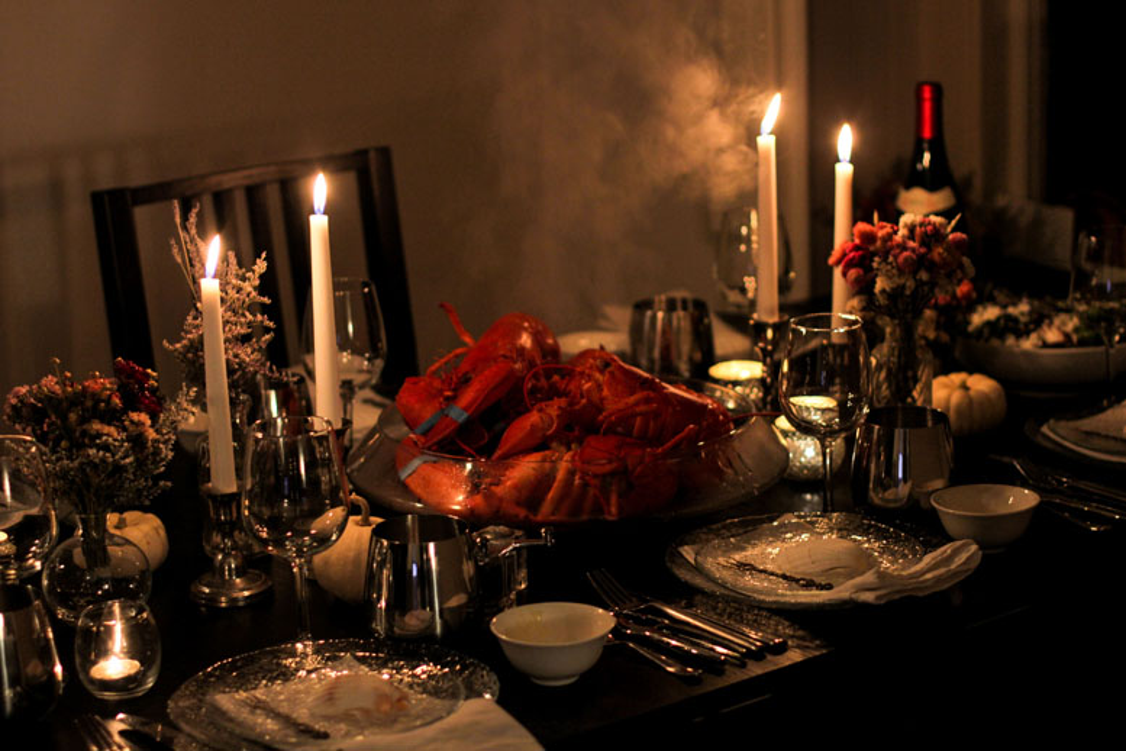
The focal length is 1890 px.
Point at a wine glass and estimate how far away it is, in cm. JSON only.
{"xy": [294, 495], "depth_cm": 165.2}
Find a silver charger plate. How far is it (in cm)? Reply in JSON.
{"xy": [764, 551], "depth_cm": 182.2}
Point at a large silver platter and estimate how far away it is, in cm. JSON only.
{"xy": [487, 477], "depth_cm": 186.8}
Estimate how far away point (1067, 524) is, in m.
1.927
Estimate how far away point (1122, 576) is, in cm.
180.7
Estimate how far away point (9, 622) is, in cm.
151.3
